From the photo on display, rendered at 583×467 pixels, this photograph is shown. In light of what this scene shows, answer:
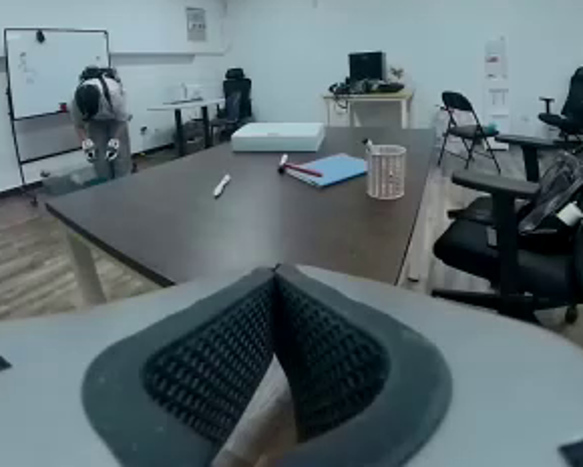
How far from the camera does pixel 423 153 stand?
921 millimetres

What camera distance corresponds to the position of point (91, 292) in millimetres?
790

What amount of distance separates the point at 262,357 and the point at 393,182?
1.901 feet

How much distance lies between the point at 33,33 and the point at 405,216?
3.654m

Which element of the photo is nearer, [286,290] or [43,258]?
[286,290]

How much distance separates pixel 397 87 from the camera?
9.772 ft

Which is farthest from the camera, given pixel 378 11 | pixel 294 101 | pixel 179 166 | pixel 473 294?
pixel 294 101

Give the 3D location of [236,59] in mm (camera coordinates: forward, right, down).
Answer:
(4508, -957, -2886)

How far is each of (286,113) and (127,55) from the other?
8.275 ft

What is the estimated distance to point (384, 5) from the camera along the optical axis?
3.119 m

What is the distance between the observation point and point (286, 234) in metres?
0.556

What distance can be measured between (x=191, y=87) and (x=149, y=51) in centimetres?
84.3

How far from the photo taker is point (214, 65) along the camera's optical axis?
14.618 ft

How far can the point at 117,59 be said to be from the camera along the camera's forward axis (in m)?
3.040

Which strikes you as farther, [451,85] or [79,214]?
[451,85]

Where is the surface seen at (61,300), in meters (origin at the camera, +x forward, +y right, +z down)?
(1.457, -1.182, 0.440)

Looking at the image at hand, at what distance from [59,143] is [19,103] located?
0.650 m

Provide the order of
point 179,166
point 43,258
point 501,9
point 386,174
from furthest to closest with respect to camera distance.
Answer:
point 501,9, point 43,258, point 179,166, point 386,174

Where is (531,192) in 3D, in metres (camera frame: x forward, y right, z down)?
(0.674, 0.607, -0.059)

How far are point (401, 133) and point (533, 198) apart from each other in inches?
24.49

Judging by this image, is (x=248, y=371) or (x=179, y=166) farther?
(x=179, y=166)

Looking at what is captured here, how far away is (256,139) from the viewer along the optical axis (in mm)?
1060

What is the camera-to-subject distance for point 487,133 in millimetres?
2499
